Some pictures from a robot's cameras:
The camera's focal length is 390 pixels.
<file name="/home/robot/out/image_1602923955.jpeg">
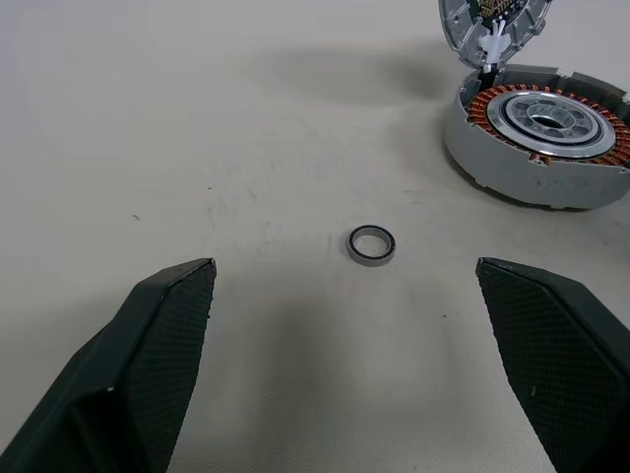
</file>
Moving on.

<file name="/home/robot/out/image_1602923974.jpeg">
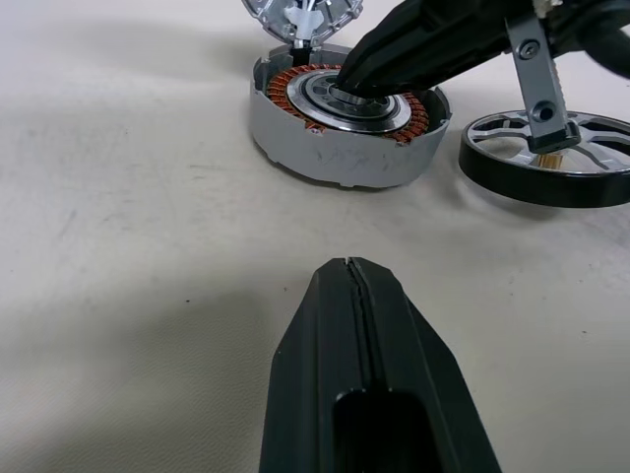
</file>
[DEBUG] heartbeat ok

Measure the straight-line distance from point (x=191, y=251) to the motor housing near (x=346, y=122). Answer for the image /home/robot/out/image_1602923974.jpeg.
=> 8.6 cm
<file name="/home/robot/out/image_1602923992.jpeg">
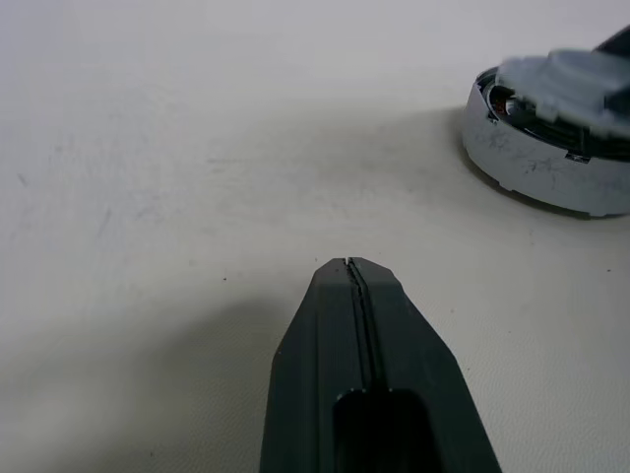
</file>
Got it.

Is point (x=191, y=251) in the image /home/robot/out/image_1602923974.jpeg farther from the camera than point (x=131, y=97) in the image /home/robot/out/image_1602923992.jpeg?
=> nope
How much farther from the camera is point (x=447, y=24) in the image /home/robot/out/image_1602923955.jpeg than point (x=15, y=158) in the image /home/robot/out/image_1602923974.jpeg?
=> 3.3 cm
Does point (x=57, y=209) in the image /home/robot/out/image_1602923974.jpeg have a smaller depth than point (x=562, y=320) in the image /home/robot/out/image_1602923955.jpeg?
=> nope
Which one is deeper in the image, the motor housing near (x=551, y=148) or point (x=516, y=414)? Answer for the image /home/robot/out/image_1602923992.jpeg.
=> the motor housing near (x=551, y=148)
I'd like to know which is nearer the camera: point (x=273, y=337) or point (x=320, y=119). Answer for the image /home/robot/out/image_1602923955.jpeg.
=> point (x=273, y=337)
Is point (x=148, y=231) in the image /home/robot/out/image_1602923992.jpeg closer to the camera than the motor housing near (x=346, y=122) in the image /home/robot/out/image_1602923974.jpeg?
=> yep
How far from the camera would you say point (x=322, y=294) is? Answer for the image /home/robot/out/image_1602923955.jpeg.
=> 15.4 cm
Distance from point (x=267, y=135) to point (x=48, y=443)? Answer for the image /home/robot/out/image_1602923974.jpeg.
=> 13.2 cm
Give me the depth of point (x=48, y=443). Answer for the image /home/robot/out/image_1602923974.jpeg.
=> 9.3 cm
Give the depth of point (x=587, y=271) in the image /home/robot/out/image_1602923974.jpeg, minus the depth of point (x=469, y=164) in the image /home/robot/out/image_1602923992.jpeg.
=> -2.7 cm
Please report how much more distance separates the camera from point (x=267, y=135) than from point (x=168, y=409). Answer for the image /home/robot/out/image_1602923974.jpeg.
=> 7.1 cm
